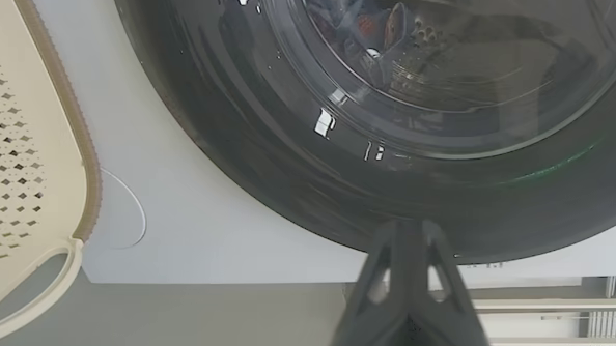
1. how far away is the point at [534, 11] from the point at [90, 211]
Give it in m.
roughly 0.422 m
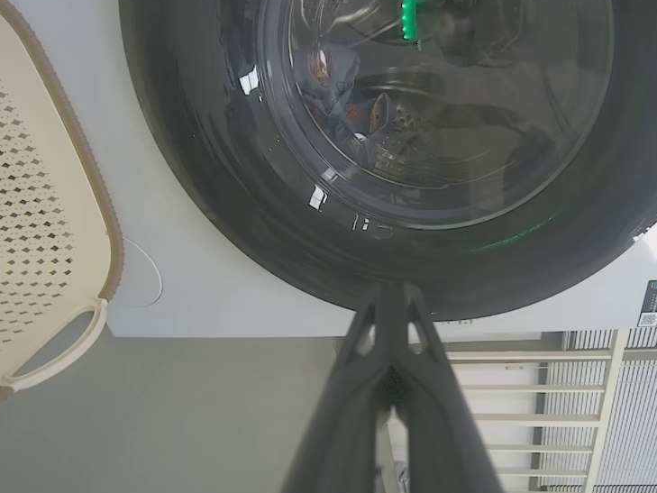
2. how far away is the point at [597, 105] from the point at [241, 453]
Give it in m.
roughly 0.970 m
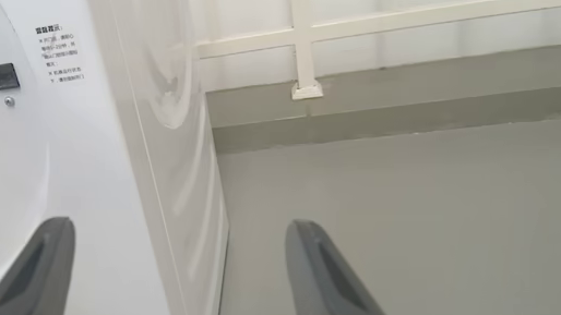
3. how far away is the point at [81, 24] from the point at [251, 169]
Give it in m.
roughly 0.888 m
